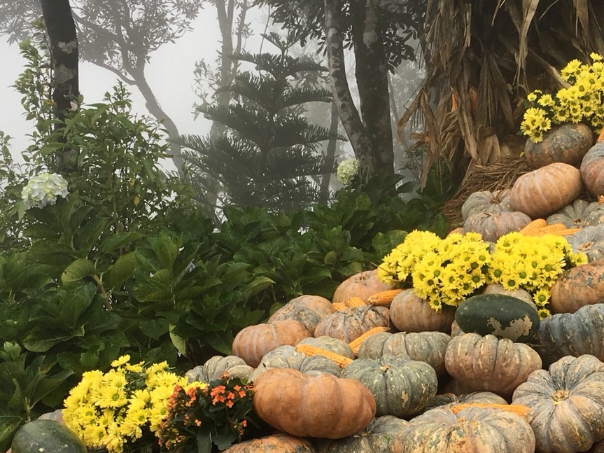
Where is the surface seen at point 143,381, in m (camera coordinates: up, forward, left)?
(-0.54, 2.60, 0.53)

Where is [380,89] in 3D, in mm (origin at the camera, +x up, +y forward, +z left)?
(1475, 8182, -875)

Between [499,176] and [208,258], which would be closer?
[208,258]

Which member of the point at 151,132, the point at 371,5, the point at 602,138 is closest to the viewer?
the point at 602,138

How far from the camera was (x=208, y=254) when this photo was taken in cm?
402

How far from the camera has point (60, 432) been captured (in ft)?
7.86

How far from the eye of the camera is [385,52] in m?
9.23

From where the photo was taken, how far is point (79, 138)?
18.2ft

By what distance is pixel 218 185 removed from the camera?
1332 cm

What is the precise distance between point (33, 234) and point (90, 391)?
1775 millimetres

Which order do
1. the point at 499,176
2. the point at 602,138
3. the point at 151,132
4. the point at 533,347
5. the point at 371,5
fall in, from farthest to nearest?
the point at 371,5 → the point at 151,132 → the point at 499,176 → the point at 602,138 → the point at 533,347

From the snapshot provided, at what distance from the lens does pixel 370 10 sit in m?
8.11

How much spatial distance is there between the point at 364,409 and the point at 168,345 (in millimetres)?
1238

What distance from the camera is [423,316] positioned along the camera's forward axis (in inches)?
111

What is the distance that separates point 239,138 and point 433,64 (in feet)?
24.7

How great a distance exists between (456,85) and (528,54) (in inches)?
22.8

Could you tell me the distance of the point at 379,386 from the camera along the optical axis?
241 cm

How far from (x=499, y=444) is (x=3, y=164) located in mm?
5464

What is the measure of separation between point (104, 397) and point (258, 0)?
997 cm

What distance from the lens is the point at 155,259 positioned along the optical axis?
11.7 ft

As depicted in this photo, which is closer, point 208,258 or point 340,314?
point 340,314

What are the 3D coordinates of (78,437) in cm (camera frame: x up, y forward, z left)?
(-69, 247, 72)
